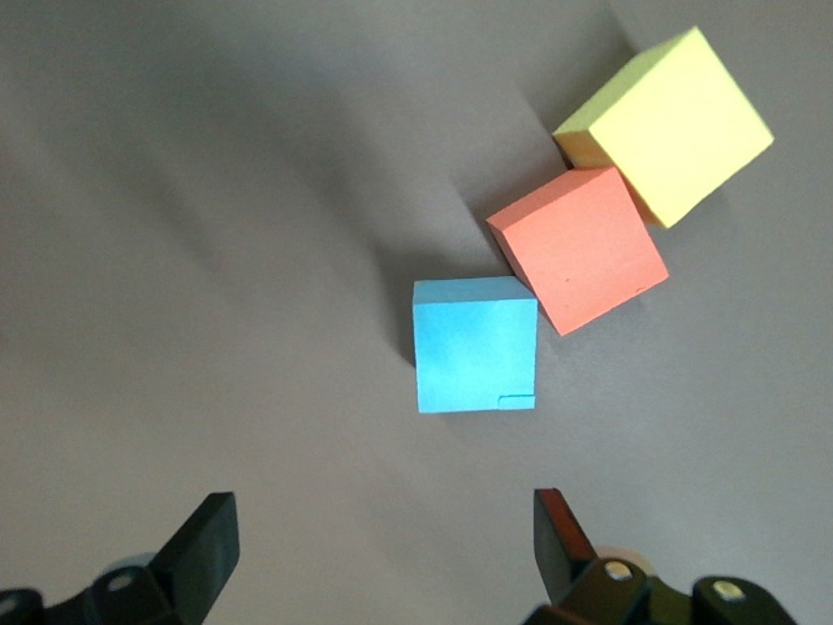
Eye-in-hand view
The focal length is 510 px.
Operator: Move the jaws to point at the light blue cube seen at (474,347): how far each way? Measure in centimetres. Reply in plain English.
Robot: Slide 3.9 cm to the right and 3.3 cm up.
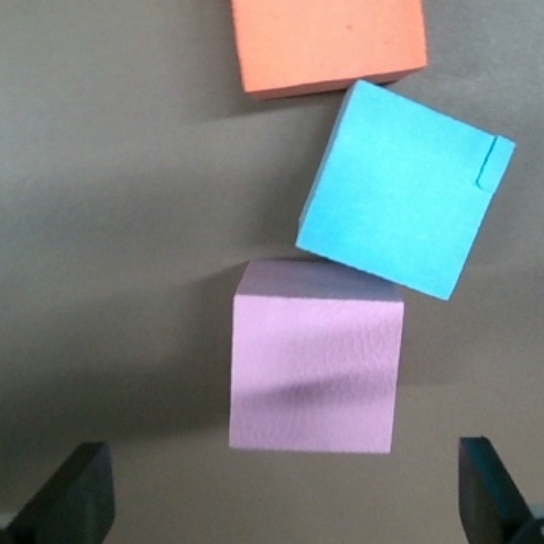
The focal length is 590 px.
Operator: Move the jaws to point at the tilted light blue block seen at (404,190): how far each way? Measure in centimetres. Reply in plain English.
Robot: Slide 3.9 cm to the right and 7.0 cm up.
